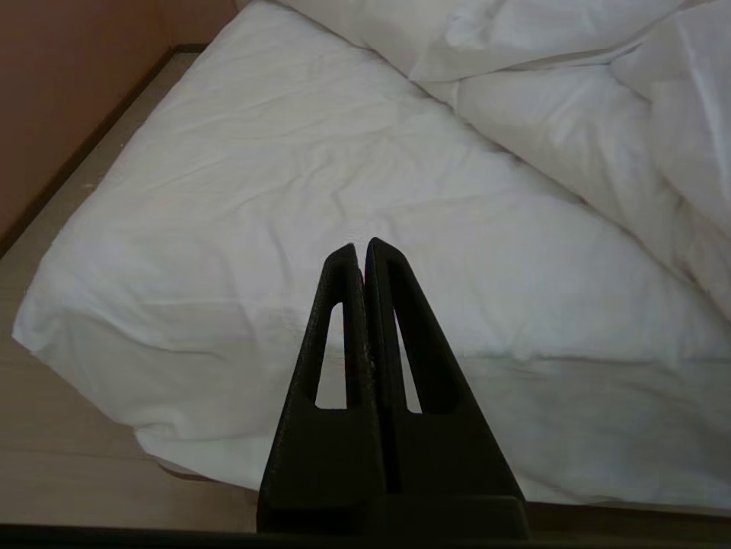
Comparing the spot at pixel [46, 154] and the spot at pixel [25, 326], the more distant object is the spot at pixel [46, 154].
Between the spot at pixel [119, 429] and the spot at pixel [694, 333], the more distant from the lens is the spot at pixel [119, 429].
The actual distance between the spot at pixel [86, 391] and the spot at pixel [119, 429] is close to 455 mm.
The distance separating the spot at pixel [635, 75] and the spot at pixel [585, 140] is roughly 99 mm.
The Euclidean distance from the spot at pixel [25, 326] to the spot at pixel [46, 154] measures 1304 mm.
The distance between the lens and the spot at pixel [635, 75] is 548 mm.
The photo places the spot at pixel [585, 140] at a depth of 521 mm.
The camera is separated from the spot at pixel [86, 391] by 576 mm.
